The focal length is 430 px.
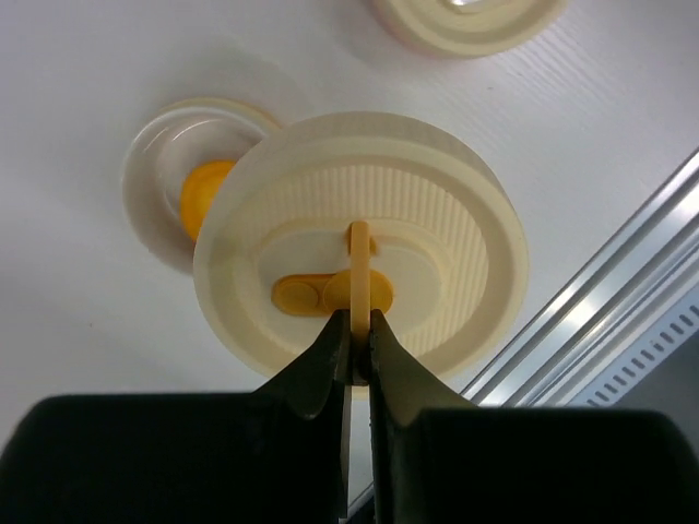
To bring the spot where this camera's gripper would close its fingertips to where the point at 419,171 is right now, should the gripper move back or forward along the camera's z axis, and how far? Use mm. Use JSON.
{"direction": "back", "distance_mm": 20}

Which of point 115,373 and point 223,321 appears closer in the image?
point 223,321

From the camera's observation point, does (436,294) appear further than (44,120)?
No

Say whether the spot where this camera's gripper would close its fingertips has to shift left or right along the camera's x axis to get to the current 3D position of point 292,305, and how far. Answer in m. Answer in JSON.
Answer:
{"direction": "left", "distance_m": 0.023}

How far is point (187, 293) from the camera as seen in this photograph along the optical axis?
338 millimetres

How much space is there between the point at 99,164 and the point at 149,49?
8.6 centimetres

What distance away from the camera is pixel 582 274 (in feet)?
1.146

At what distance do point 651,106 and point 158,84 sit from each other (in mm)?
342

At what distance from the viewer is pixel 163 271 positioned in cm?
33.0

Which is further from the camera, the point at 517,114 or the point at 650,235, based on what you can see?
the point at 650,235

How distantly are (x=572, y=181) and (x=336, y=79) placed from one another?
19.0 cm

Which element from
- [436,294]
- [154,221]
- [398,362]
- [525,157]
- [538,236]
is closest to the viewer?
[398,362]

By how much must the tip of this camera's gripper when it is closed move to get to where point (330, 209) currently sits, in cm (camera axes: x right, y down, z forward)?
(-0.9, -3.7, -1.1)

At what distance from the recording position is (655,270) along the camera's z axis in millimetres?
350

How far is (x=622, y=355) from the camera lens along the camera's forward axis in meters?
0.379

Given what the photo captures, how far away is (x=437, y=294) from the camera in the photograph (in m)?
0.152

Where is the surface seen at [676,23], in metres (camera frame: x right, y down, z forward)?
(0.214, -0.159, 0.281)

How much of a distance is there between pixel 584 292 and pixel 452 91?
0.201 meters

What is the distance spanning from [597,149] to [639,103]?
4.0 centimetres

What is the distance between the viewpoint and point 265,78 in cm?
28.2

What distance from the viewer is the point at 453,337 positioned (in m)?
0.167

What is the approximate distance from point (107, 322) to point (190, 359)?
0.072m

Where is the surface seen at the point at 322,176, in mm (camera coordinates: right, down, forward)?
(-10, -27, 132)

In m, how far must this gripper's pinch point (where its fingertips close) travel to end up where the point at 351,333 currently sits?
0.031

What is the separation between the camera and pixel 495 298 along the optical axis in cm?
15.6

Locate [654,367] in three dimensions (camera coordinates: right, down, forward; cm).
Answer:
(27.4, 9.6, 38.6)

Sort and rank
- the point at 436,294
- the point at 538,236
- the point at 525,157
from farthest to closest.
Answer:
the point at 538,236
the point at 525,157
the point at 436,294
